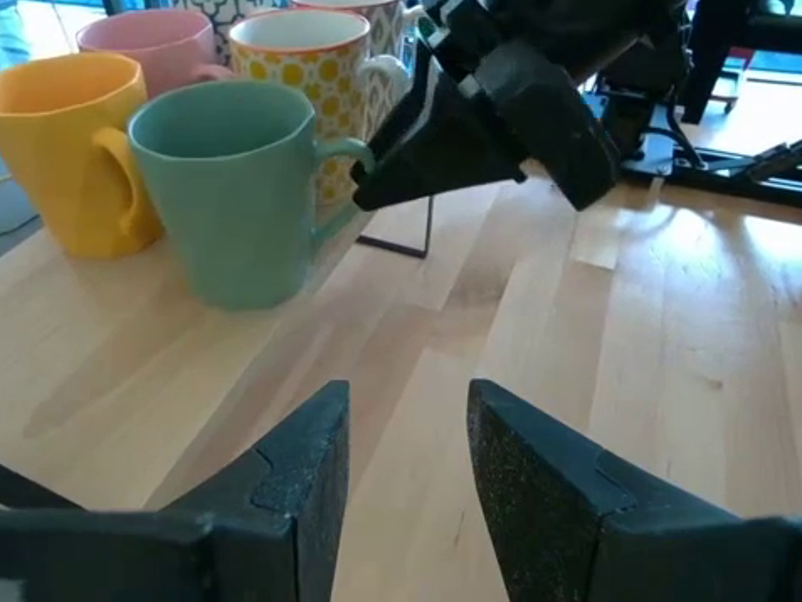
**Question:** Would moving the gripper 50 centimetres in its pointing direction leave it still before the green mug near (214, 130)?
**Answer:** nope

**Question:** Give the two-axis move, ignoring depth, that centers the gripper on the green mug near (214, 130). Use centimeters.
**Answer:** left 9 centimetres, up 4 centimetres

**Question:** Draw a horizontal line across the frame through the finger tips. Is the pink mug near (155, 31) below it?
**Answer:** nope

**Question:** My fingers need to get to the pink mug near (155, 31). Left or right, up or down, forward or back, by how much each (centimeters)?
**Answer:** left 15 centimetres, up 11 centimetres, forward 32 centimetres

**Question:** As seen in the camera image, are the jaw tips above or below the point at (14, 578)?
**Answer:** above

